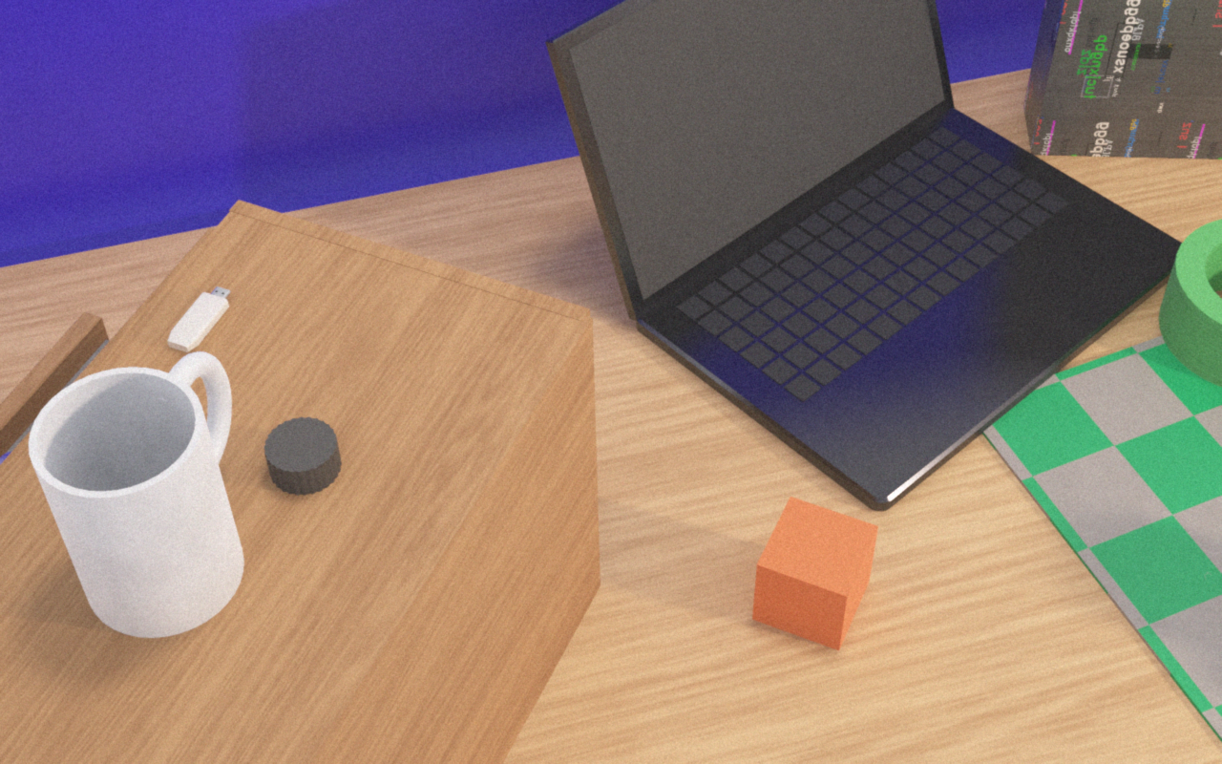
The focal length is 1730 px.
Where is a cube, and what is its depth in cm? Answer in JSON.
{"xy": [813, 572], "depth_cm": 91.9}
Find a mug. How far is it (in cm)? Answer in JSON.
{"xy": [158, 525], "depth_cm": 65.1}
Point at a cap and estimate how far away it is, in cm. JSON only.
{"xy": [303, 456], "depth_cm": 74.1}
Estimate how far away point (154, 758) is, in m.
0.661
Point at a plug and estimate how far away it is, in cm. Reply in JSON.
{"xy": [199, 320], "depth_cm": 81.2}
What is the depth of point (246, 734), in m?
0.668
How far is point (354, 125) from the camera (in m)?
1.205
